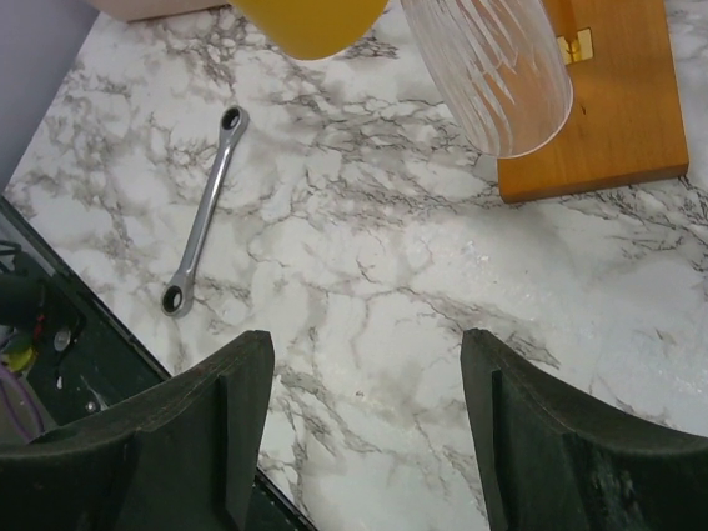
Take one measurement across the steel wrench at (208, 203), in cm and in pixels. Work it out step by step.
Real span ~ 22.9 cm
Edges: (172, 315), (240, 108)
Span in the image = sqrt((240 - 172)**2 + (315 - 108)**2) = 218 px
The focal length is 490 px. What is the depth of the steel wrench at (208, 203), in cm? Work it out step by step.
Depth = focal length * real span / span in the image = 490 * 22.9 / 218 = 51.5 cm
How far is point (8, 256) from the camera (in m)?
0.671
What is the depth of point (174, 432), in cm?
8.2
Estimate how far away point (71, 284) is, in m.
0.602
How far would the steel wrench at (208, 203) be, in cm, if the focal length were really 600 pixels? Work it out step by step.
Depth = focal length * real span / span in the image = 600 * 22.9 / 218 = 63.0 cm
